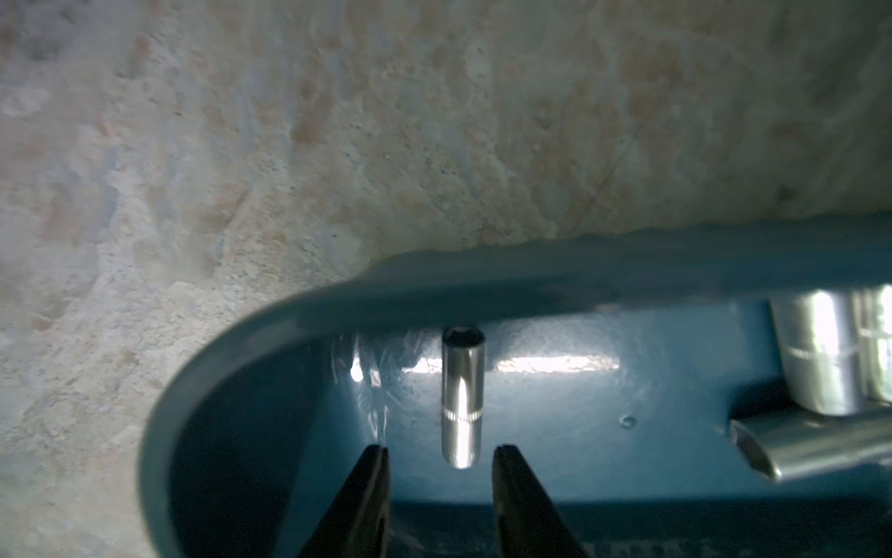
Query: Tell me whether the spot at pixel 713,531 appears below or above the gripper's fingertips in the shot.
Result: Below
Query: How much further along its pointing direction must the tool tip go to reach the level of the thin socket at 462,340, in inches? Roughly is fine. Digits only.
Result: 1
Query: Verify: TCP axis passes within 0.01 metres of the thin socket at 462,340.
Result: No
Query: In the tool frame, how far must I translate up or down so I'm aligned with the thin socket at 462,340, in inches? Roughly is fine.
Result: 1 up
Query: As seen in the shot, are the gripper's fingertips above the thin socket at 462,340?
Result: No
